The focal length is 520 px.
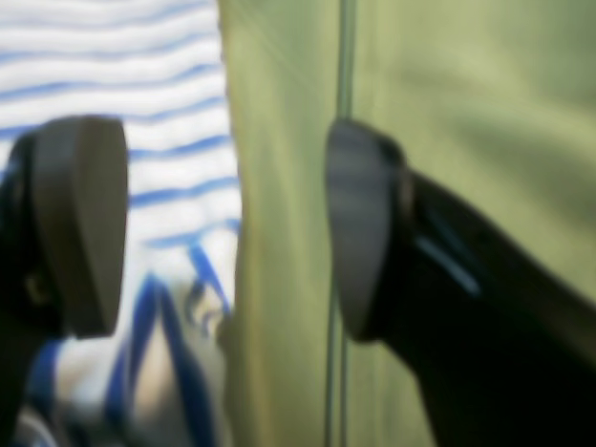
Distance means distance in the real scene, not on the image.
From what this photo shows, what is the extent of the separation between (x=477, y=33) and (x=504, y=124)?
4.9cm

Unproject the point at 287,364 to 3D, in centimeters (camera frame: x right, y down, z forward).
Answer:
(-0.5, 5.1, 19.5)

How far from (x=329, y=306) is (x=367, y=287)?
0.369 feet

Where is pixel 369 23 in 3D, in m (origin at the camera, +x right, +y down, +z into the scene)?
(0.033, -0.095, 0.250)

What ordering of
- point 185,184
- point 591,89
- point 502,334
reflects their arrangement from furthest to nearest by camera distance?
point 591,89 → point 185,184 → point 502,334

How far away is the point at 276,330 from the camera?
198 mm

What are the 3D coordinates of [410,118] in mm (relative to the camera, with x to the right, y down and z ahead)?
(48, -46, 238)

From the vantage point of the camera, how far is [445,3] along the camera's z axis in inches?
10.28

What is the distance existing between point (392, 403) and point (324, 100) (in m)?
0.126

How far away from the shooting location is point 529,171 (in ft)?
0.785

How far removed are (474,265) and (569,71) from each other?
0.223 m

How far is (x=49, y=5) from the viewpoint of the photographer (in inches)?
8.80

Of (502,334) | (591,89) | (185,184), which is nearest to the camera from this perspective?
(502,334)

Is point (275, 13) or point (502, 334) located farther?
point (275, 13)

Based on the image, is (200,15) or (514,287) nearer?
(514,287)

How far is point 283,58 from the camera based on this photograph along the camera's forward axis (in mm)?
236

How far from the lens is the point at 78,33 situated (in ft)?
0.727

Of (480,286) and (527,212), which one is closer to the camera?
(480,286)

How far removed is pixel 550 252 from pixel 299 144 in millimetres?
111

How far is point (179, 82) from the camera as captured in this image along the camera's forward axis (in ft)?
0.724

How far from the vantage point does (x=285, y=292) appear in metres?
0.203

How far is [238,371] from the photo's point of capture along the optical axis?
191mm

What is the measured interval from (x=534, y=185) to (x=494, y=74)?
0.055 metres
